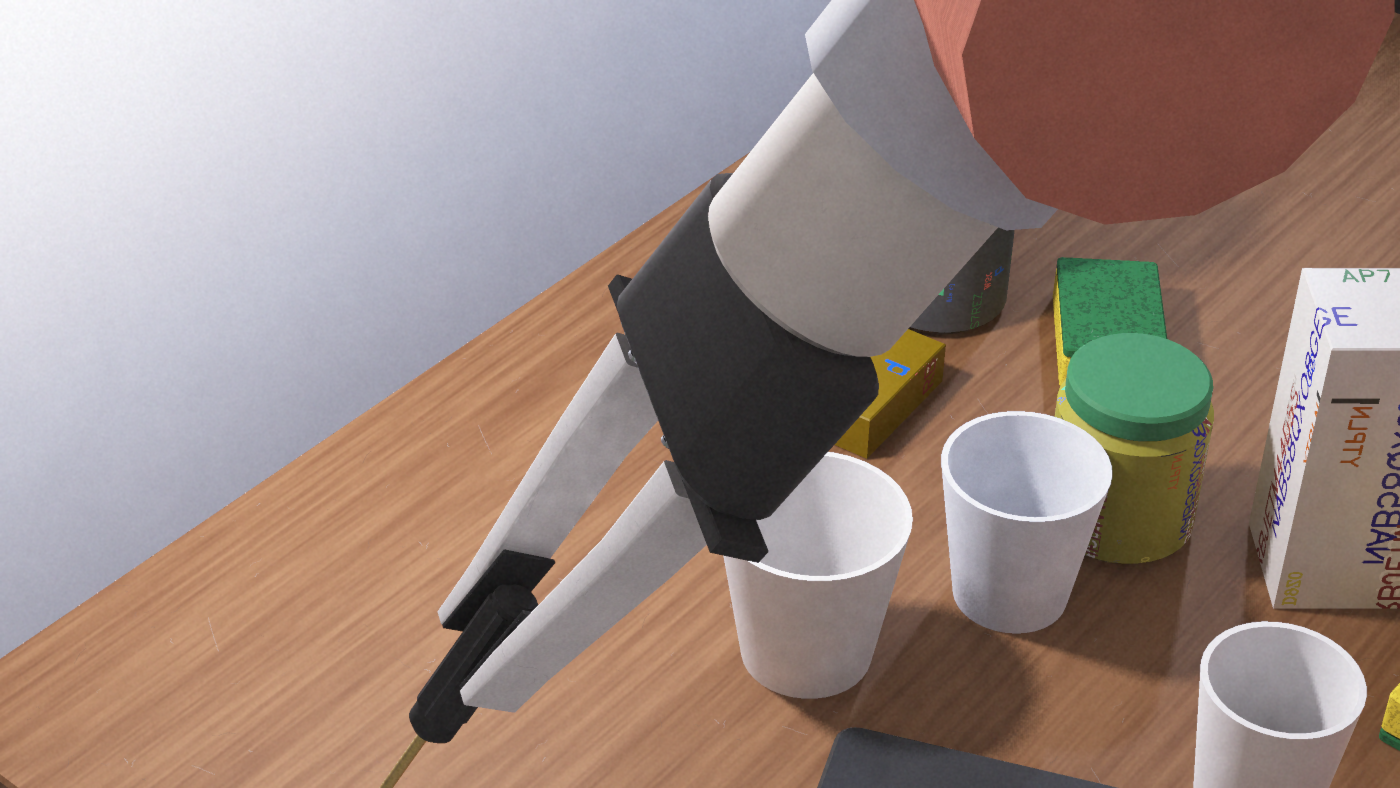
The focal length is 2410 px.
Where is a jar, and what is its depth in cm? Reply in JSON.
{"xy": [1142, 439], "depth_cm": 114.8}
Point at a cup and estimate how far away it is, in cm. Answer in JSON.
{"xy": [1024, 480], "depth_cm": 117.9}
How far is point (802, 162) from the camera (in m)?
0.629
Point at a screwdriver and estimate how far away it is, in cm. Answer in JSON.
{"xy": [444, 687], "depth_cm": 75.7}
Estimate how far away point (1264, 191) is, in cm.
146.4
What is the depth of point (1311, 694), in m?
1.032
